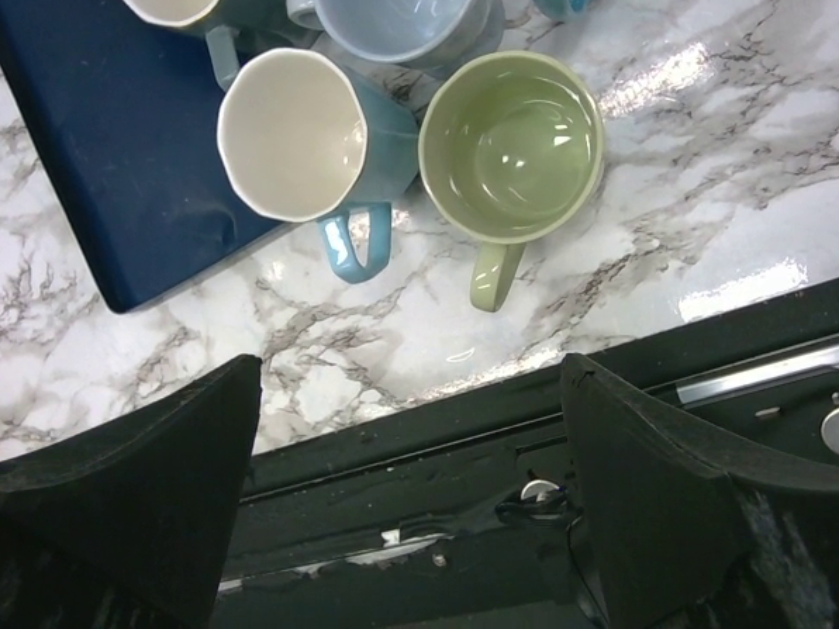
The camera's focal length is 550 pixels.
State the distance between the gripper fingertips and the green mug.
[A] 5 inches
[B] 18 inches
[C] 9 inches
[D] 2 inches
C
Lateral offset, tool tip to the dark blue tray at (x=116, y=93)?
[A] left 9 inches
[B] right 9 inches
A
Determine the axial distance between the fingertips and the dark blue tray.
[A] 8 inches
[B] 13 inches
[C] 21 inches
B
